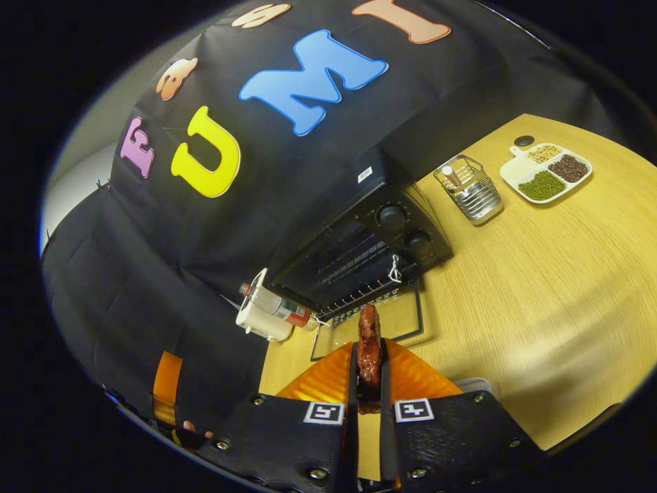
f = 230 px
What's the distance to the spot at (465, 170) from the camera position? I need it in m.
0.30 m.
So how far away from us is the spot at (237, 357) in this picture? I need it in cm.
103 cm.
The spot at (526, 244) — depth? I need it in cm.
20 cm.
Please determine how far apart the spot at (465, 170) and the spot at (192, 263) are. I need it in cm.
104 cm.
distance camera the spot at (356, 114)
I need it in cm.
48 cm.
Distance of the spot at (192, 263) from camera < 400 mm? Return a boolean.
False
